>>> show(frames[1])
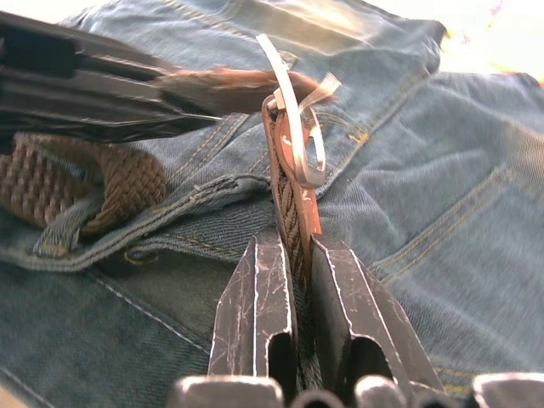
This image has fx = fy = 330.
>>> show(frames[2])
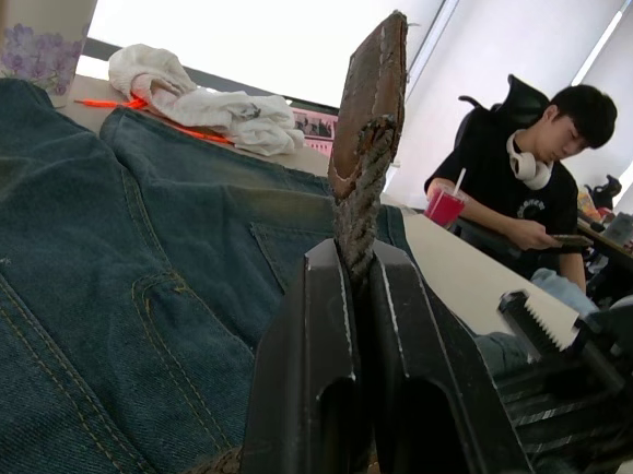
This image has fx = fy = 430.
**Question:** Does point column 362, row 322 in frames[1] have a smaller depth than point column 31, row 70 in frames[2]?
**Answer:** yes

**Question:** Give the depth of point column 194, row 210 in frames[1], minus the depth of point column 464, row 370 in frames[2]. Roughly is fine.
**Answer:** 0.07 meters

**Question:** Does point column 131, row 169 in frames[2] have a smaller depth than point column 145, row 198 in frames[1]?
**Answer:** no

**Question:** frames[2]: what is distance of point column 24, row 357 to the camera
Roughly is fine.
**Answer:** 0.16 meters

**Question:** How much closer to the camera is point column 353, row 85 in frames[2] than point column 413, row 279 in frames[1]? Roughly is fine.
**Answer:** 0.06 meters

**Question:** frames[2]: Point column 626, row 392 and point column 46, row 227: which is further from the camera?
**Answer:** point column 46, row 227

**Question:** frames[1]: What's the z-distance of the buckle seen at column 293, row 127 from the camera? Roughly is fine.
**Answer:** 0.10 meters

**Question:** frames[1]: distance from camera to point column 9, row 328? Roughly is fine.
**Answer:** 0.11 meters

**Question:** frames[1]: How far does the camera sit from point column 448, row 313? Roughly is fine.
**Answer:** 0.15 meters

